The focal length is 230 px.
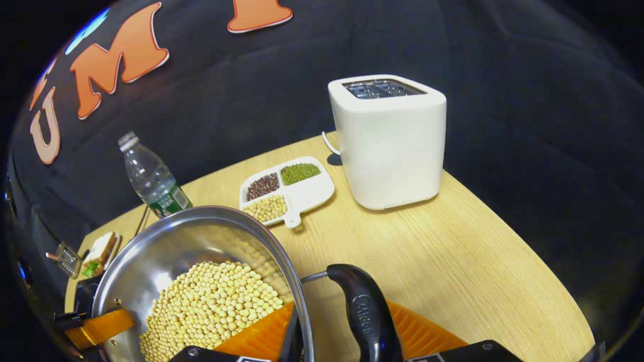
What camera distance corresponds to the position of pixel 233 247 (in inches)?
8.16

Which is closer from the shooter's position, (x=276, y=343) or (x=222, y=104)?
(x=276, y=343)

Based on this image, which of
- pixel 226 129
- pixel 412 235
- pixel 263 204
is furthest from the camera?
pixel 226 129

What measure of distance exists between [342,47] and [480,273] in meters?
0.64

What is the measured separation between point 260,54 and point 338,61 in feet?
0.68

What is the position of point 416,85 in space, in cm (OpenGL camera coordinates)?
(12.2, 14.8, -25.9)

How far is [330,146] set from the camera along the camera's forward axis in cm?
46.6

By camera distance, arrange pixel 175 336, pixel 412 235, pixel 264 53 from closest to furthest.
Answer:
1. pixel 175 336
2. pixel 412 235
3. pixel 264 53

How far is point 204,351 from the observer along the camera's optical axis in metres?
0.06

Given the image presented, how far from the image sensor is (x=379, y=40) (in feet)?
1.70

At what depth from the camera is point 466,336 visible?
0.405ft

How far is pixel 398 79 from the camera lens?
0.31 metres

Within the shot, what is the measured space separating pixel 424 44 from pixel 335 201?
2.115 feet

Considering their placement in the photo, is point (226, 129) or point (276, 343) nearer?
point (276, 343)

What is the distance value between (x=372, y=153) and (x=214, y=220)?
0.590ft

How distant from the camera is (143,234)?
0.637 ft

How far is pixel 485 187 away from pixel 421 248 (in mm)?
579

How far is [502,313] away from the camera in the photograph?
0.417ft

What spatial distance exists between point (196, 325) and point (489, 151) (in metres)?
0.80

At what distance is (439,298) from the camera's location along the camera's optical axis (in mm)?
168

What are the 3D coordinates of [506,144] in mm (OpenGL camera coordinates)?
(526, 139, -486)

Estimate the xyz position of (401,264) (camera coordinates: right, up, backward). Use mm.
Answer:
(84, -100, -214)

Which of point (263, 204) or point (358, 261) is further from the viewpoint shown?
point (263, 204)
